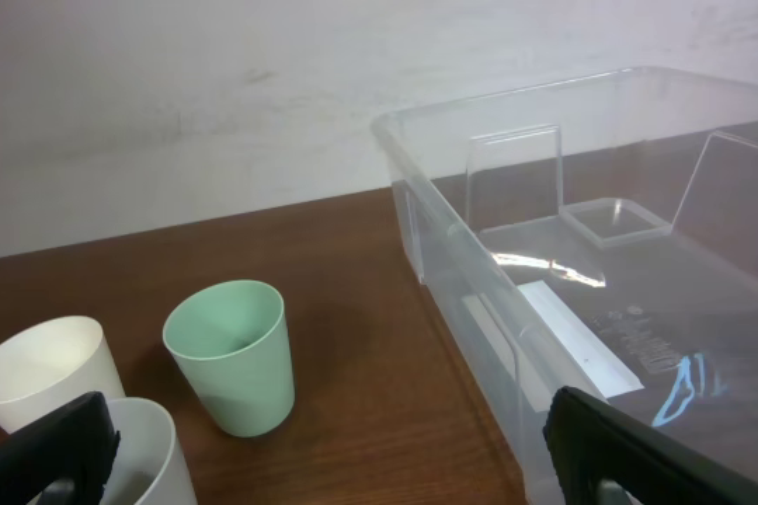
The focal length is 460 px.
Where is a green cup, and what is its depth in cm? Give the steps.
Position in the image: (226, 327)
Opposite edges: (203, 289), (284, 417)
Apparent size = sqrt((284 - 203)^2 + (417 - 289)^2) = 151 px
True size ≈ 10.3 cm
Distance = focal length * true size / apparent size = 460 * 10.3 / 151 = 31.4 cm
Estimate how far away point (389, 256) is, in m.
0.480
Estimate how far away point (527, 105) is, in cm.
43.9
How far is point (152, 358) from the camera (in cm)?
39.8
